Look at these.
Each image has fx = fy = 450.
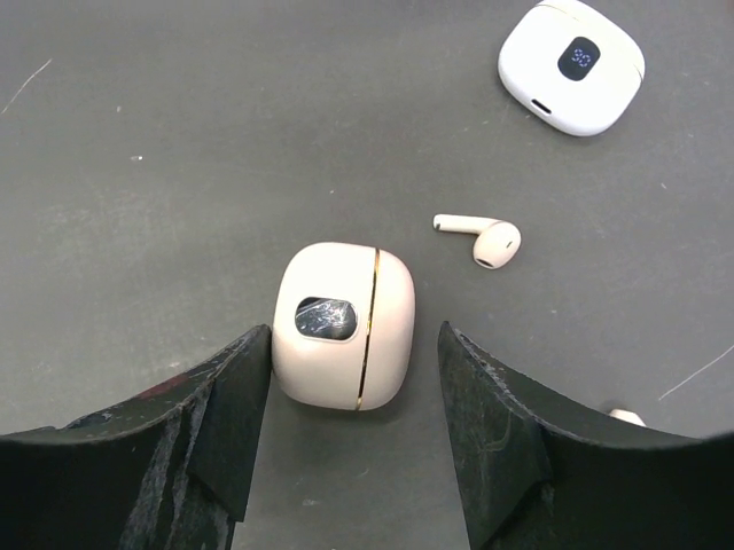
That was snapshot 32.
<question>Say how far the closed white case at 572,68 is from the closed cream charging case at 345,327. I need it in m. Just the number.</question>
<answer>0.127</answer>
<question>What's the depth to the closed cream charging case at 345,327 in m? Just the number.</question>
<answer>0.136</answer>
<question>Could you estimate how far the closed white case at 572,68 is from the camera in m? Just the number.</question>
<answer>0.164</answer>
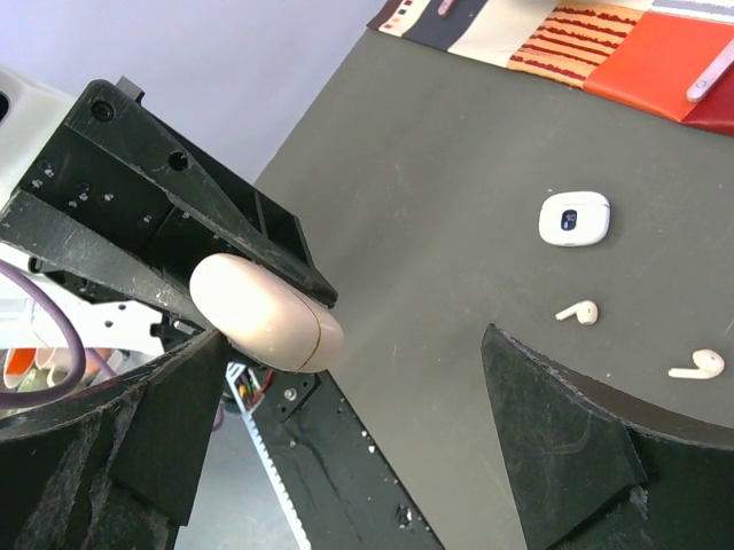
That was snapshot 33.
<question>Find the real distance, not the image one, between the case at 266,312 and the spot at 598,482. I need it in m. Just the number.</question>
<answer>0.094</answer>
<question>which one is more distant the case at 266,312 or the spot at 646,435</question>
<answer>case at 266,312</answer>
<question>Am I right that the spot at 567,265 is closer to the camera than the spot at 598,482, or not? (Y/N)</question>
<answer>N</answer>
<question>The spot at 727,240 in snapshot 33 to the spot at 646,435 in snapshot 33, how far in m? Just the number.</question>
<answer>0.331</answer>
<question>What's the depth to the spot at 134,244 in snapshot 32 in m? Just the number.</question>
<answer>0.159</answer>
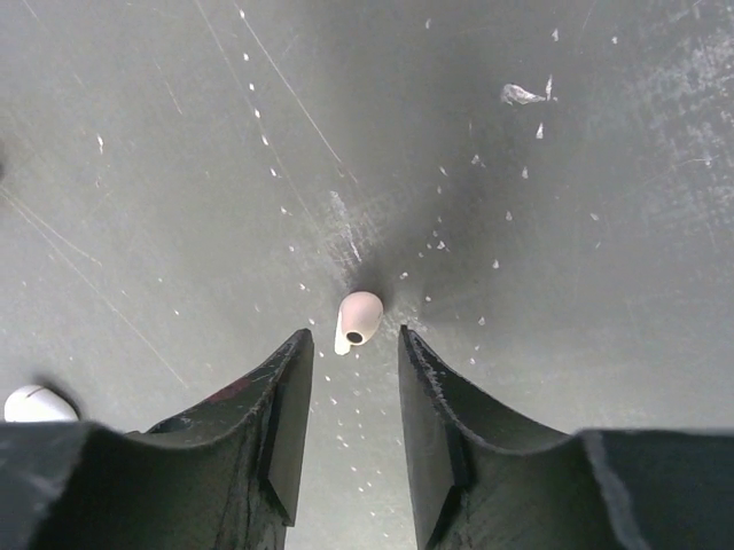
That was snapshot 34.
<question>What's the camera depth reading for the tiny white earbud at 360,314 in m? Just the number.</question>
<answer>0.154</answer>
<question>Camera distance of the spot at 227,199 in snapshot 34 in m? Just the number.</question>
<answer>0.168</answer>
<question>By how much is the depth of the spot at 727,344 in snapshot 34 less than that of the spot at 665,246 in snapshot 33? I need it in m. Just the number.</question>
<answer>0.213</answer>
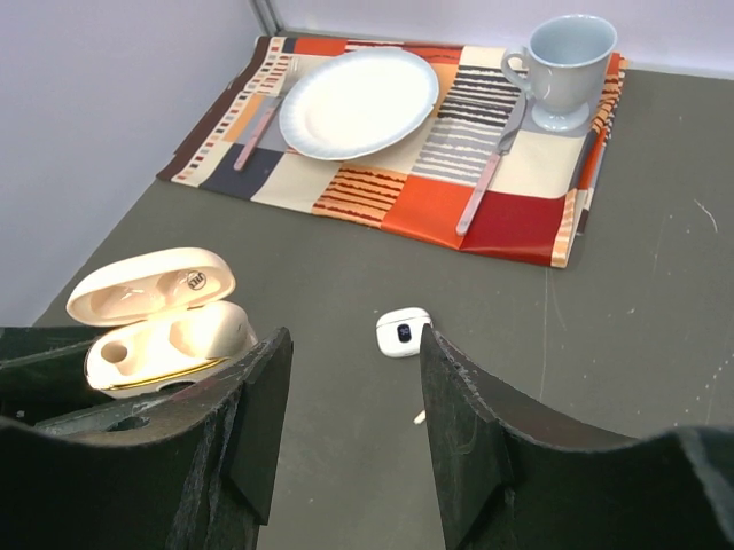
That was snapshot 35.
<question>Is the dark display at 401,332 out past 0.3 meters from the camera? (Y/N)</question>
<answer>Y</answer>
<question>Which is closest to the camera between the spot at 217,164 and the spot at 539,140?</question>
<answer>spot at 539,140</answer>
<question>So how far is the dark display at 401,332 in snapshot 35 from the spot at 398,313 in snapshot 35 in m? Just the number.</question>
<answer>0.021</answer>
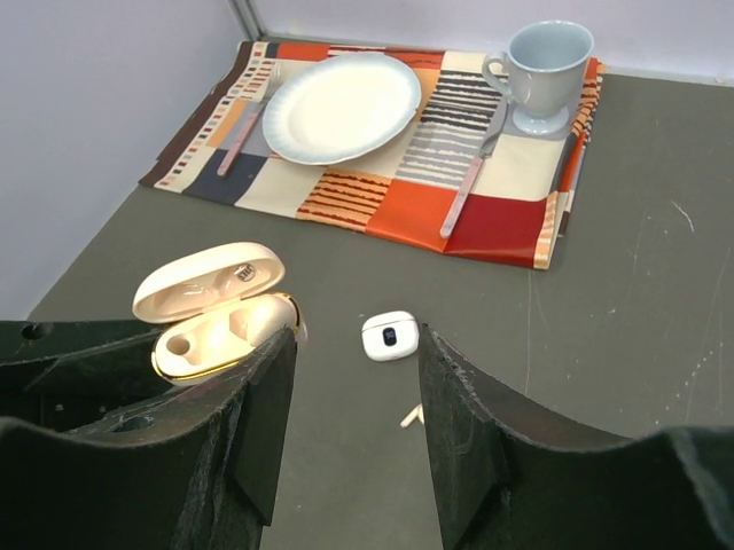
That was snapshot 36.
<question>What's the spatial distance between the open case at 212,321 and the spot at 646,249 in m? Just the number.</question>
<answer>0.429</answer>
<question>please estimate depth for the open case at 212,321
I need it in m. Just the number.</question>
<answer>0.162</answer>
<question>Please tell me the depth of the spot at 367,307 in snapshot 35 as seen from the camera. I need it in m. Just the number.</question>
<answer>0.466</answer>
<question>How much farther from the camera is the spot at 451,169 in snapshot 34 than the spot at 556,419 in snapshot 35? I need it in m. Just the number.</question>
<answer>0.054</answer>
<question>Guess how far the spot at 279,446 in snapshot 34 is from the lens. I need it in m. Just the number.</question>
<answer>0.082</answer>
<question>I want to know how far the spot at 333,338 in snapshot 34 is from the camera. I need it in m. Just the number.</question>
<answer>0.177</answer>
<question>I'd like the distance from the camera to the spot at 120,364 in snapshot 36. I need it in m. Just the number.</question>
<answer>0.175</answer>
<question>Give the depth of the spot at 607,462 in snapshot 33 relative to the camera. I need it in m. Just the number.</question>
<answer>0.075</answer>
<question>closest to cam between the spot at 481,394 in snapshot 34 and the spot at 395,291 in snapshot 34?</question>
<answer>spot at 481,394 in snapshot 34</answer>
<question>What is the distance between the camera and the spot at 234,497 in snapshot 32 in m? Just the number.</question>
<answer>0.103</answer>
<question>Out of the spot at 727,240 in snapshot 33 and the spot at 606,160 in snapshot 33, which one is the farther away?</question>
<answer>spot at 606,160 in snapshot 33</answer>
